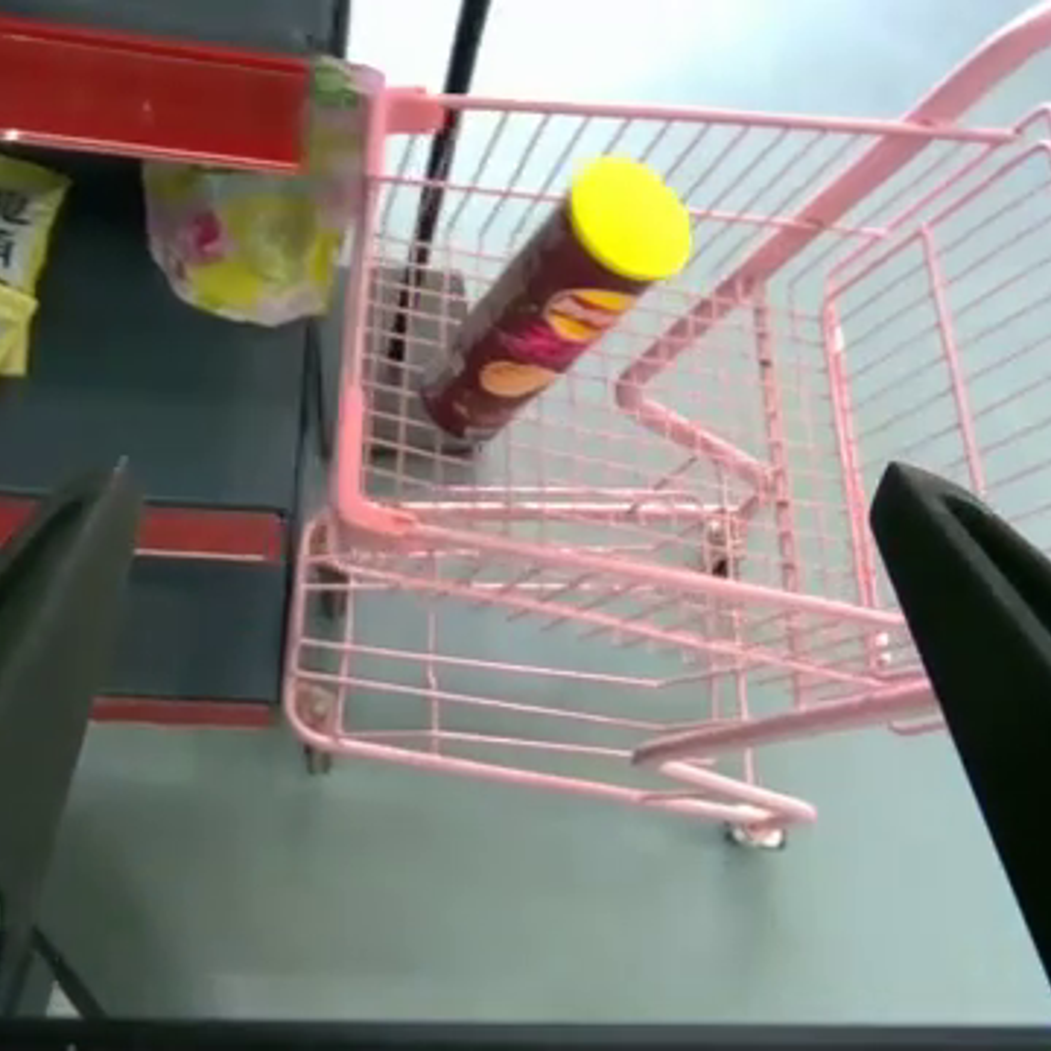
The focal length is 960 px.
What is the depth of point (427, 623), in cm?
116.2
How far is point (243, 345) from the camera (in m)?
0.74
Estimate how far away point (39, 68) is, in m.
0.32
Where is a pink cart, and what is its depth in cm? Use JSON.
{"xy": [500, 640], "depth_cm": 118.3}
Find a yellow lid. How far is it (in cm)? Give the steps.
Position in the image: (629, 217)
Endpoints: (580, 172), (680, 271)
Span in the image = √((680 − 580)² + (271 − 172)²) = 141 px
Real span ≈ 7.0 cm
Depth = focal length × real span ÷ span in the image = 960 × 7.0 ÷ 141 = 47.7 cm
